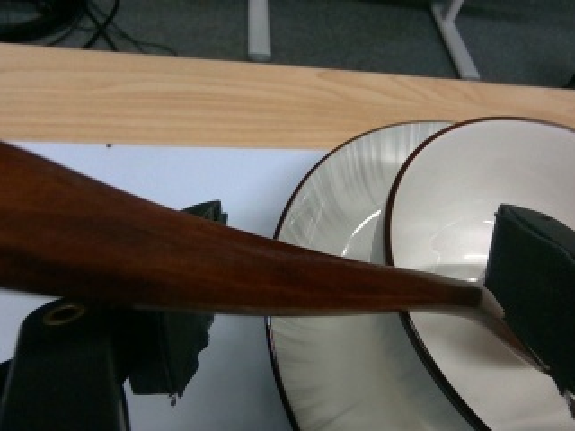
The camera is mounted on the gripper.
- How far is point (532,142) from where the picture was taken?
- 5.0 in
- Range to the bowl located at (572,180)?
- 5.0 in
- depth of point (324,288)
- 2.4 in
- Depth to the wooden strip located at (164,99), please.
- 9.5 in
- Estimate the distance from the camera to point (525,164).
- 5.1 in
